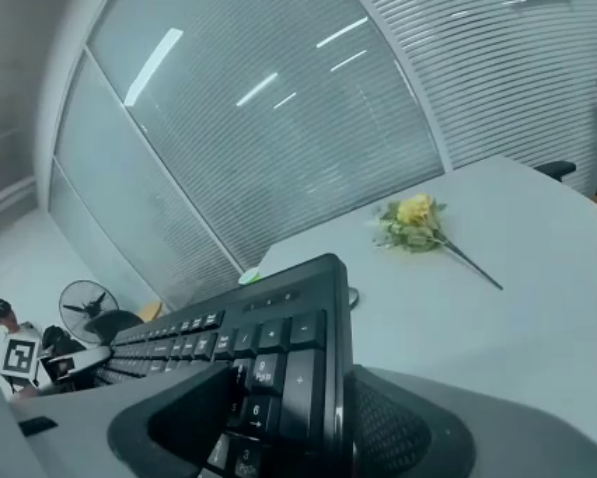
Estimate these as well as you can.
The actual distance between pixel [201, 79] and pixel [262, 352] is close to seventy-five centimetres.
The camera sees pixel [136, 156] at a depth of seventy-one centimetres.
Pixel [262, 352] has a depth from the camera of nine centimetres.
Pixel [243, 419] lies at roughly seven centimetres from the camera.
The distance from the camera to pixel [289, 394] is seven centimetres.
